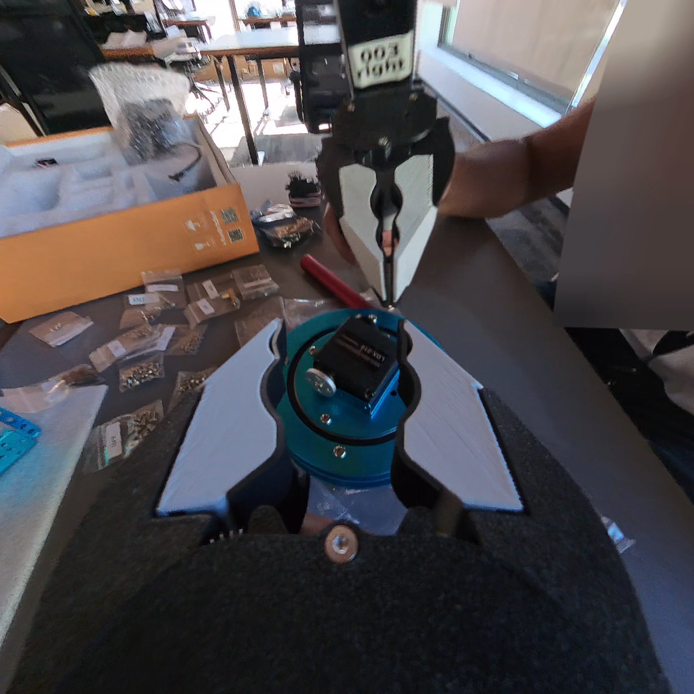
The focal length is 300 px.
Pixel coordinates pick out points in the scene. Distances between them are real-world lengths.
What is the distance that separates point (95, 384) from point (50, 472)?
0.079m

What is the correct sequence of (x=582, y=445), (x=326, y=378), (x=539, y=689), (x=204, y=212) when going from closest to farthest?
(x=539, y=689) < (x=326, y=378) < (x=582, y=445) < (x=204, y=212)

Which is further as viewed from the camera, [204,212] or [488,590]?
[204,212]

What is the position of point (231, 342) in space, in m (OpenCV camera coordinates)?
(-0.118, -0.005, 0.305)

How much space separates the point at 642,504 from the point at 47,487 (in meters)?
0.422

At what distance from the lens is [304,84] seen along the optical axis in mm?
1764

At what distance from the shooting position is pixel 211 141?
1.480 feet

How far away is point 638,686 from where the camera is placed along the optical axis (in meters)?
0.040

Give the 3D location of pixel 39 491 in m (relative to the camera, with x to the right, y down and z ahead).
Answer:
(-0.224, 0.105, 0.215)

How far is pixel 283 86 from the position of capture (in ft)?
13.256

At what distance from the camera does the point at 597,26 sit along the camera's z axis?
1669 millimetres

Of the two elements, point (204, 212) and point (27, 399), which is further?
point (204, 212)

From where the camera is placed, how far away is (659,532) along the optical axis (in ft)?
0.641

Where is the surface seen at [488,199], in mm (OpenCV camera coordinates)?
(183, -190, 390)

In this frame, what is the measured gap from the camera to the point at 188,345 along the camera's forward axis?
11.92 inches

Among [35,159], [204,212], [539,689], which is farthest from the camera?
[35,159]

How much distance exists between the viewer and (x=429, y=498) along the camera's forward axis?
68mm

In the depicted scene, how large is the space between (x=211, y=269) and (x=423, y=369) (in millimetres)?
361

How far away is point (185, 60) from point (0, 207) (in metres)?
4.045

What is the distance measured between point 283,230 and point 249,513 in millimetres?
394

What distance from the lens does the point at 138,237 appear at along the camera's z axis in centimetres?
32.5

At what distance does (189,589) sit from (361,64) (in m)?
0.268
